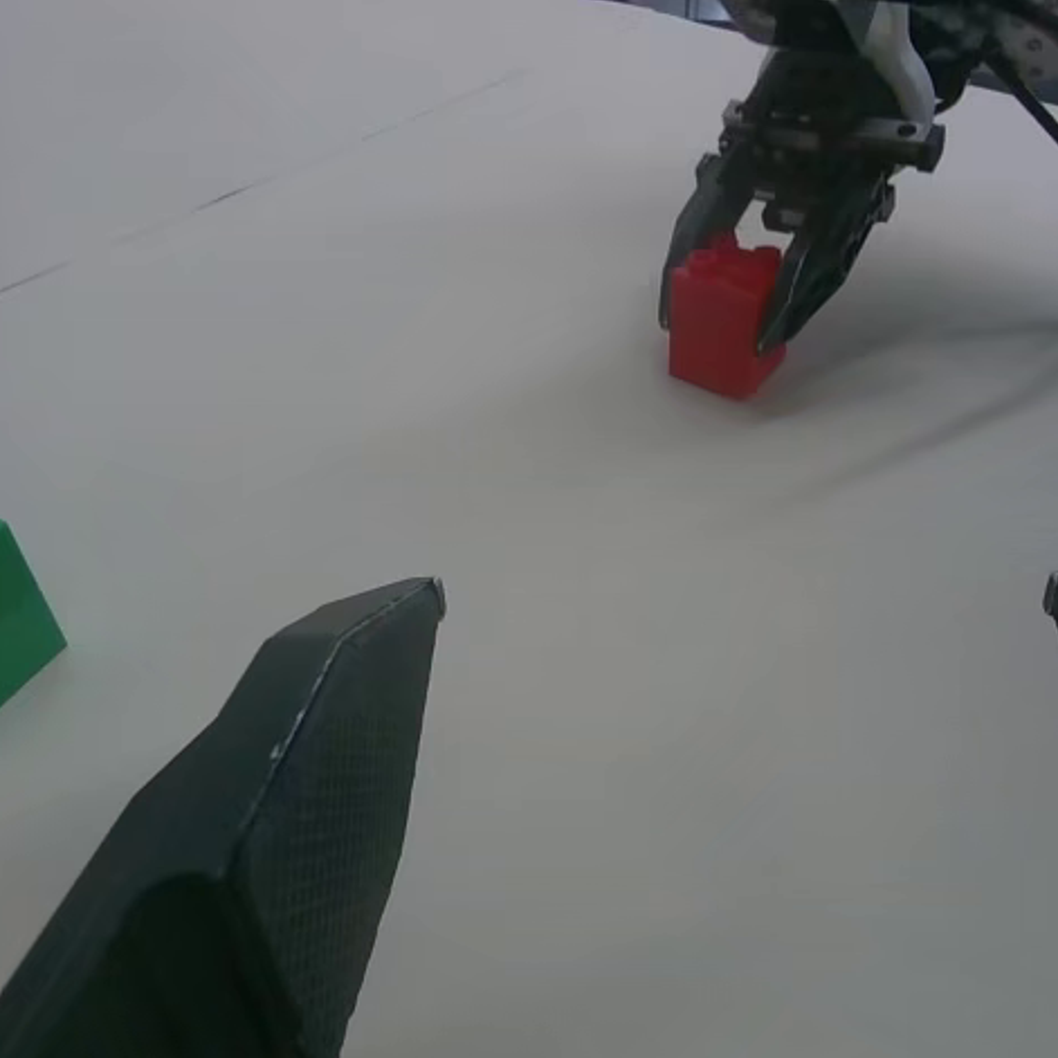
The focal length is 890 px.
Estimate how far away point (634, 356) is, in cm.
30.3
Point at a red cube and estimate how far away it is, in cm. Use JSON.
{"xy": [726, 317], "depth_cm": 27.4}
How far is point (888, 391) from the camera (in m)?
0.303
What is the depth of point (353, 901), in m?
0.071
